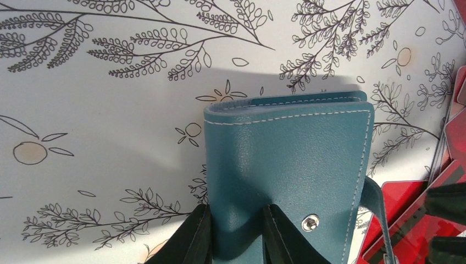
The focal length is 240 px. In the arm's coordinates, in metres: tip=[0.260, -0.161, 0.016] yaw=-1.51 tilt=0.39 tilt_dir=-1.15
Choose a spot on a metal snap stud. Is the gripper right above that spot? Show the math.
Metal snap stud: pixel (309, 224)
Spot straight below the gripper: (238, 217)
Error right in the image ≈ 0.031 m
Error up in the image ≈ -0.008 m
Image right, in the arm's axes = (cos(yaw), sin(yaw)) = (cos(-1.51), sin(-1.51)) = (0.061, -0.998)
Image up, in the arm's axes = (-sin(yaw), cos(yaw)) = (0.998, 0.061)
Move = error right × image right + error up × image up = 0.031 × (0.061, -0.998) + (-0.008) × (0.998, 0.061) = (-0.006, -0.031) m
Target = tip + move = (0.260, -0.161) + (-0.006, -0.031) = (0.254, -0.192) m
Distance to move = √((-0.006)² + (-0.031)²) = 0.032 m
Lined up (within 0.02 m)? 0.032 ≥ 0.02, so no
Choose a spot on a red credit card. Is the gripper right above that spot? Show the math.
Red credit card: pixel (416, 226)
Spot straight below the gripper: (238, 217)
Error right in the image ≈ 0.132 m
Error up in the image ≈ -0.049 m
Image right, in the arm's axes = (cos(yaw), sin(yaw)) = (cos(-1.51), sin(-1.51)) = (0.061, -0.998)
Image up, in the arm's axes = (-sin(yaw), cos(yaw)) = (0.998, 0.061)
Move = error right × image right + error up × image up = 0.132 × (0.061, -0.998) + (-0.049) × (0.998, 0.061) = (-0.041, -0.135) m
Target = tip + move = (0.260, -0.161) + (-0.041, -0.135) = (0.219, -0.296) m
Distance to move = √((-0.041)² + (-0.135)²) = 0.141 m
Lined up (within 0.02 m)? 0.141 ≥ 0.02, so no
